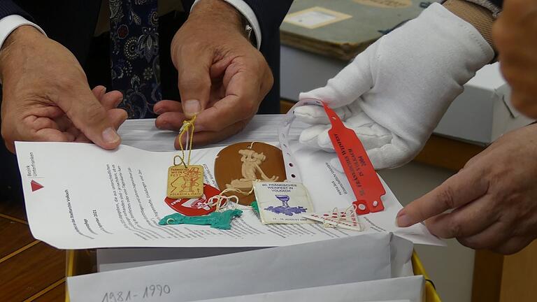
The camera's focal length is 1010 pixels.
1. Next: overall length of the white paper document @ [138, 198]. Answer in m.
0.282
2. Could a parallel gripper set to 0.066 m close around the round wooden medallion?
yes
